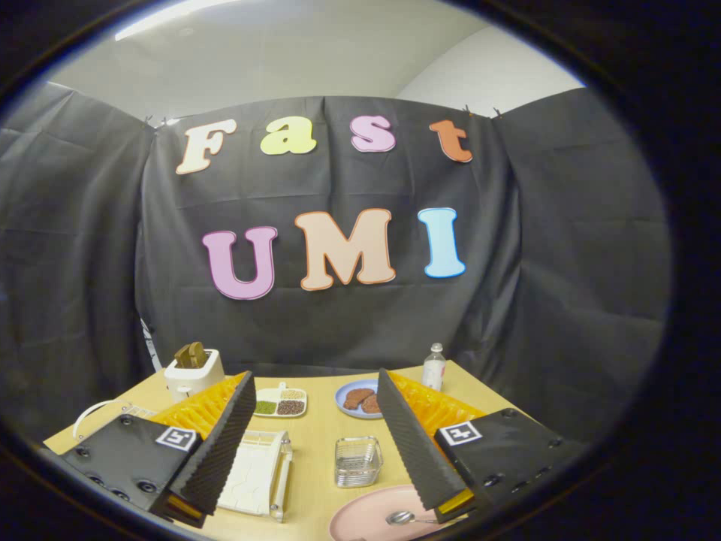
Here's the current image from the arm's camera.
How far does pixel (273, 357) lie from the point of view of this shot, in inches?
35 inches from the camera.

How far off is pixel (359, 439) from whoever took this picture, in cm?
It's 35 centimetres away.

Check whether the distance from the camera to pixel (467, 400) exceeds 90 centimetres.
no

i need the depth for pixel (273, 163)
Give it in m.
Roughly 0.89 metres.

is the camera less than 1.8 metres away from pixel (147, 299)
yes

